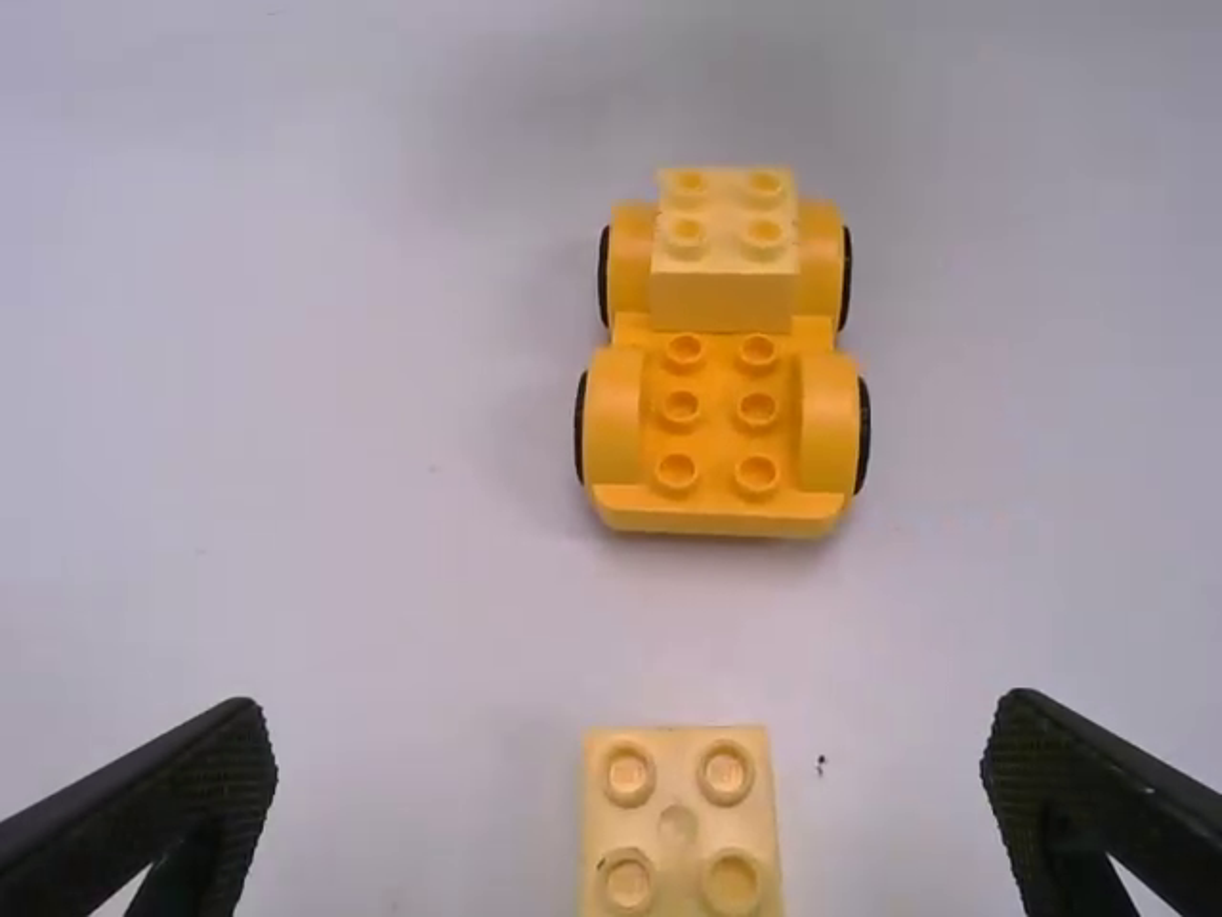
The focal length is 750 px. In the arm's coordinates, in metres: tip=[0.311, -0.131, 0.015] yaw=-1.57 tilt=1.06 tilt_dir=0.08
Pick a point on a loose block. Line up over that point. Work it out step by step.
Loose block: at (680, 820)
Spot straight below the gripper: (659, 787)
Error right in the image ≈ 0.003 m
Error up in the image ≈ -0.005 m
Image right, in the arm's axes = (cos(yaw), sin(yaw)) = (cos(-1.57), sin(-1.57)) = (0.001, -1.000)
Image up, in the arm's axes = (-sin(yaw), cos(yaw)) = (1.000, 0.001)
Move = error right × image right + error up × image up = 0.003 × (0.001, -1.000) + (-0.005) × (1.000, 0.001) = (-0.005, -0.003) m
New position = tip + move = (0.311, -0.131) + (-0.005, -0.003) = (0.306, -0.134) m
Length of the move = √((-0.005)² + (-0.003)²) = 0.006 m
Lined up already (within 0.02 m)? 0.006 < 0.02, so yes
